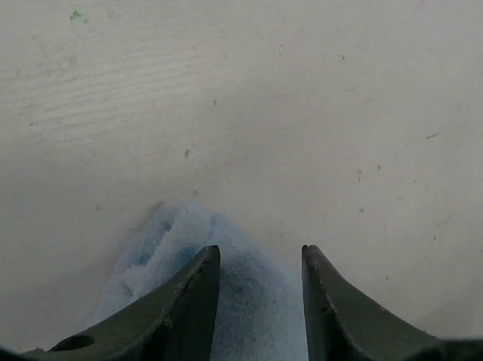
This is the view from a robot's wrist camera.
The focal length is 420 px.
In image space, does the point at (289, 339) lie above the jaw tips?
no
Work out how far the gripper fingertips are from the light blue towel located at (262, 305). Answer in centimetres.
5.8 centimetres
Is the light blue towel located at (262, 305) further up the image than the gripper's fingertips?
no
